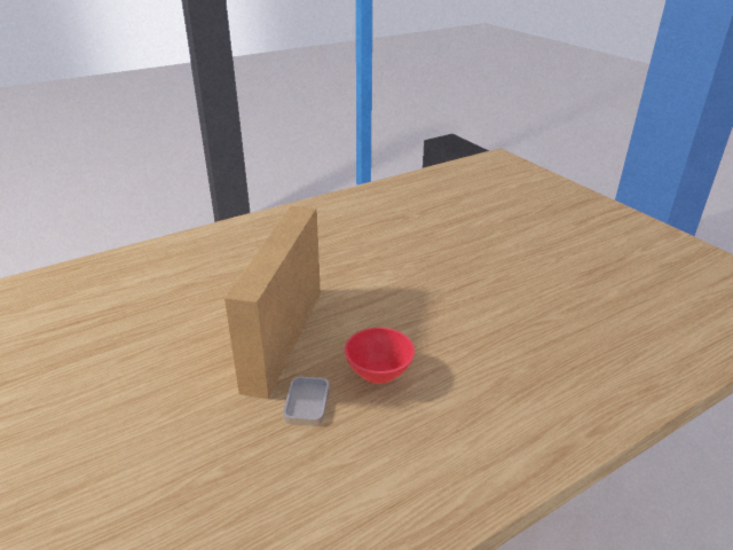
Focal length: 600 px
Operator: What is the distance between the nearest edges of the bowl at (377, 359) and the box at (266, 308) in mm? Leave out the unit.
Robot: 84
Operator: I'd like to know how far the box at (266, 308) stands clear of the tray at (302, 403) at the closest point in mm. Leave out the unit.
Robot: 23
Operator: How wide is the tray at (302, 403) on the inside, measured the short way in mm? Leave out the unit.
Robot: 44
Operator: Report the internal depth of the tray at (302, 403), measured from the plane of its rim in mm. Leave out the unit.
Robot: 8
